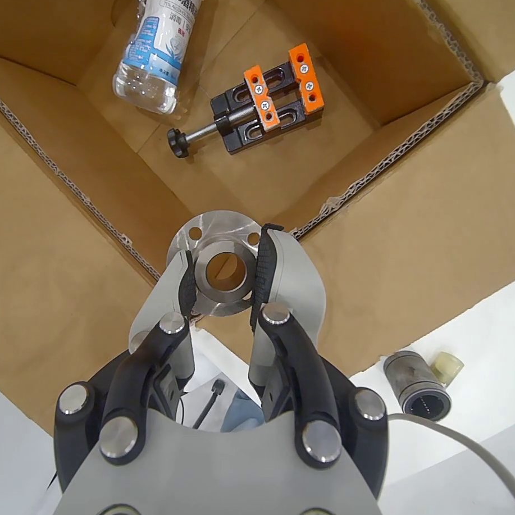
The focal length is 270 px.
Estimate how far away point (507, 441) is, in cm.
34.0
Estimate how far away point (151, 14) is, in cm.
22.9
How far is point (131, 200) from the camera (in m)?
0.249
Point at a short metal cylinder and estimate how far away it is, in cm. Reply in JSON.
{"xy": [417, 386], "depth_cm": 28.6}
